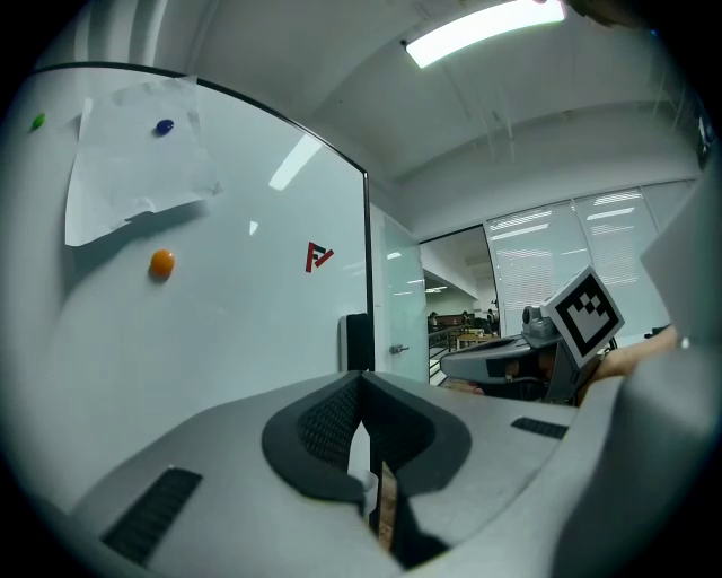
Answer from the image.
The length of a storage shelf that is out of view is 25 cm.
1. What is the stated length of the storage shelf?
25 cm
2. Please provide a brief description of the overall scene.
The photo shows an indoor room with a large whiteboard on the left and a bright ceiling light overhead. A door and an opening to another area are visible beyond the whiteboard, next to glass panels with blinds. On the right, a second device bearing a black-and-white square marker is visible near a person's arm.
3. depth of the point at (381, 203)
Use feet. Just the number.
7.1
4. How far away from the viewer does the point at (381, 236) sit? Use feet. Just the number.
5.9
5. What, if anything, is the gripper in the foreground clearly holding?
Nothing is clearly being held.
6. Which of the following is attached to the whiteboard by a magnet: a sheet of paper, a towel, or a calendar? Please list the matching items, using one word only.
Paper
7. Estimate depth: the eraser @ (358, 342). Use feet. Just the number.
1.1
